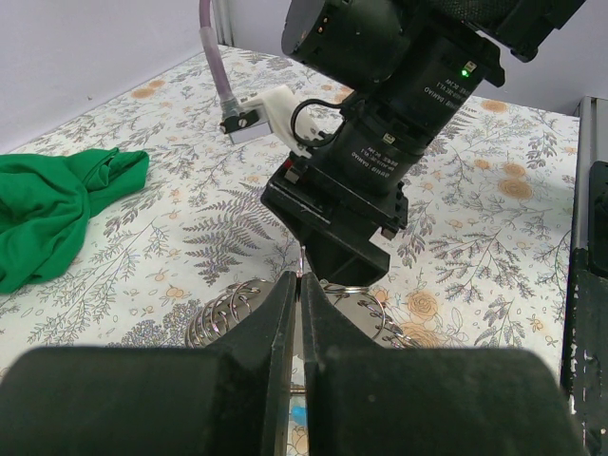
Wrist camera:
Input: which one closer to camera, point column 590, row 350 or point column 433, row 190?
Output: Point column 590, row 350
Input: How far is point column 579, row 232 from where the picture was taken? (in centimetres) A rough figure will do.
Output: Around 39 cm
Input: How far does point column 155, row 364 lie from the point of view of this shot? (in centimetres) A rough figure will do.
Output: Around 3 cm
